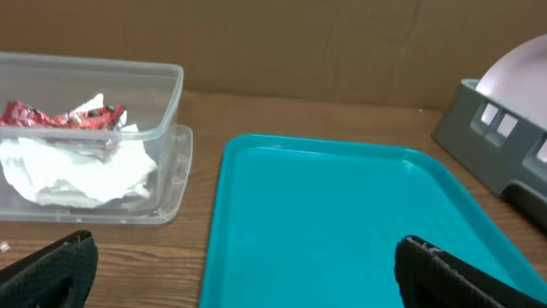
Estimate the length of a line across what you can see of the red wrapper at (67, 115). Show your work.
Real size ~ 12.4 cm
Endpoints: (3, 113), (119, 118)
Size in the image = sqrt((119 - 3)**2 + (118 - 113)**2) = 116 px
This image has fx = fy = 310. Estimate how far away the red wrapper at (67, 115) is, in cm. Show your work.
Distance = focal length * real size / size in the image = 310 * 12.4 / 116 = 33.1 cm
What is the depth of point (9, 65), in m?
0.40
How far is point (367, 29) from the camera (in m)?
0.56
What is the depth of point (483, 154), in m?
0.44
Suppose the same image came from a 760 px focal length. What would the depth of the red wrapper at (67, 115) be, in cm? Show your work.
Distance = focal length * real size / size in the image = 760 * 12.4 / 116 = 81.2 cm
